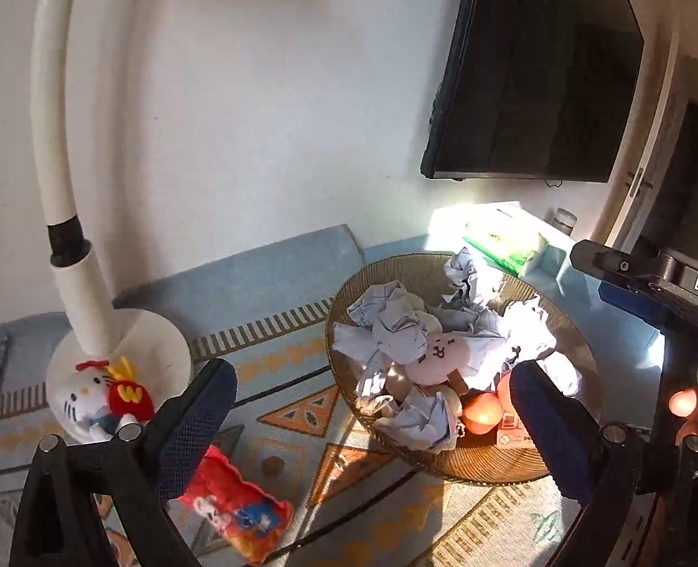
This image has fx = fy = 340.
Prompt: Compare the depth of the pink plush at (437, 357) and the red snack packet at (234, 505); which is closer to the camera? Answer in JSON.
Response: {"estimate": "red snack packet"}

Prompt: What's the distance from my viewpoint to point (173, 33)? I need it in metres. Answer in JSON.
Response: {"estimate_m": 0.204}

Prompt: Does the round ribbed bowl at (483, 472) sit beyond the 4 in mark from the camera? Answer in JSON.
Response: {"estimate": true}

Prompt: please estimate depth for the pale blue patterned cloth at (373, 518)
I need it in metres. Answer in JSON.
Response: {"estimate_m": 0.209}

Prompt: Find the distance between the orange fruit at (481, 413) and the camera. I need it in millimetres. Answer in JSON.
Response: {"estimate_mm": 263}

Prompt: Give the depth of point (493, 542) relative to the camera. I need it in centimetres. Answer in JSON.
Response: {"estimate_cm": 19.1}

